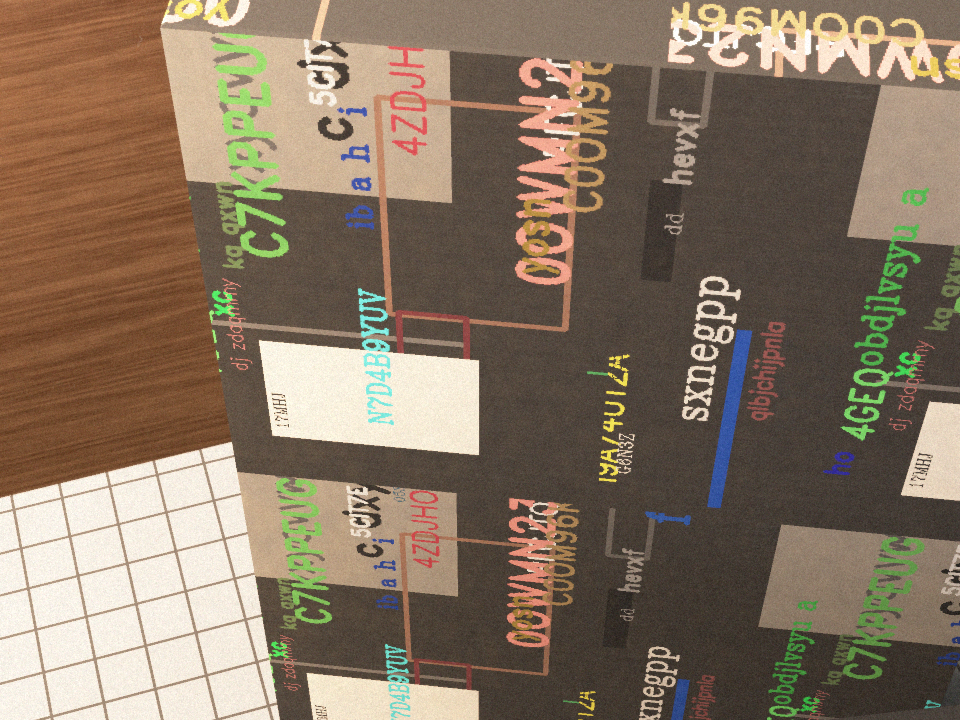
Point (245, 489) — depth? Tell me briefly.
The range from the camera to point (245, 489) is 49.2 centimeters.
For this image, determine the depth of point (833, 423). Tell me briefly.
Point (833, 423) lies at roughly 44.1 centimeters from the camera.
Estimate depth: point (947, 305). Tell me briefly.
Point (947, 305) has a depth from the camera of 40.4 centimeters.
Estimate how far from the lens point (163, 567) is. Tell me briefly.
The camera is separated from point (163, 567) by 65.4 centimeters.
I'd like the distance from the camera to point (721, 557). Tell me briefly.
The camera depth at point (721, 557) is 49.0 centimeters.
